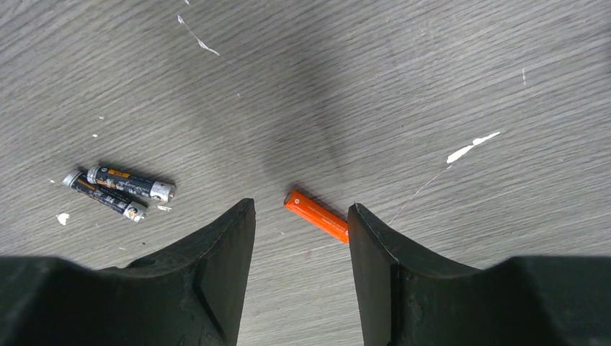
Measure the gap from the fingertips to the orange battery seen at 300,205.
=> Looks like 1.5 cm.
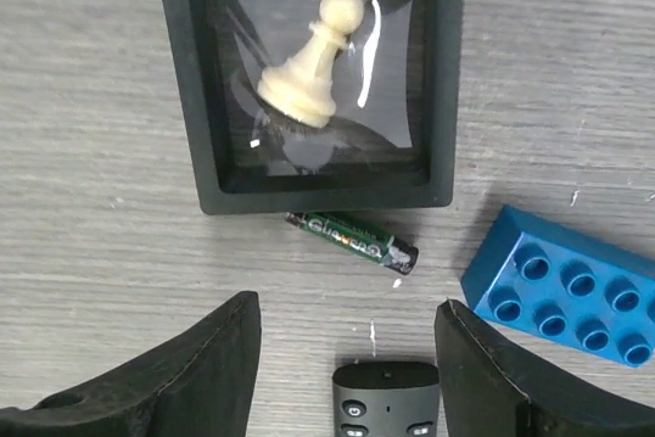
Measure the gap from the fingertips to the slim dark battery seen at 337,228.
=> Looks like 2.4 cm.
